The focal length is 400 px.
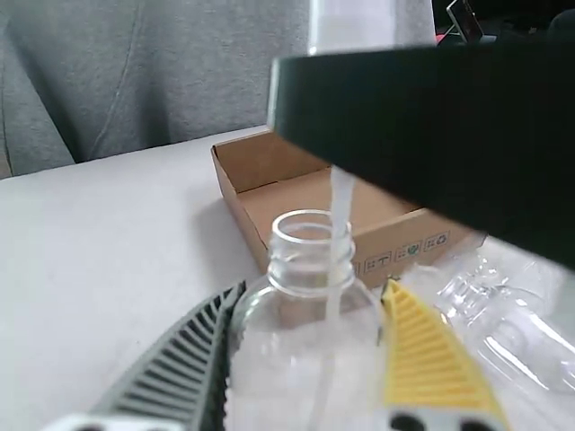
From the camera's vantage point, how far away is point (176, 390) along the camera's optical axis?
77mm

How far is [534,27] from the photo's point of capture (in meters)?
1.62

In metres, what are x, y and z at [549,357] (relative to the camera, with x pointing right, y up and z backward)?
(0.139, -0.076, -0.217)

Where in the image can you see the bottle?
[310, 270]

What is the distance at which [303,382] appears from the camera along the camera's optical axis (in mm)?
96

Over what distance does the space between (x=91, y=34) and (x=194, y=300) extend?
0.997 ft

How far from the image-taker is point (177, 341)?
0.293ft

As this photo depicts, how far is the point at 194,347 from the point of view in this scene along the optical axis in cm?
8.9

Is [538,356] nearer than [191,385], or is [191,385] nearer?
[191,385]

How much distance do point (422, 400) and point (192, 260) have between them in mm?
243

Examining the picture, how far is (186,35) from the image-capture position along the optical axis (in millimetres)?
405

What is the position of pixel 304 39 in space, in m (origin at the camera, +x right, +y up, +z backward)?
(0.017, 0.191, -0.438)

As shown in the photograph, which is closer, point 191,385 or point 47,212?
point 191,385

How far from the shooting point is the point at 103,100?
1.461 feet

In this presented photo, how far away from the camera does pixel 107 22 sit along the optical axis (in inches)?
15.79

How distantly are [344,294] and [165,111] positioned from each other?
0.41 meters

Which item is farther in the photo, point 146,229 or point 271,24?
point 271,24

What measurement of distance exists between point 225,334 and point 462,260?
0.23 metres
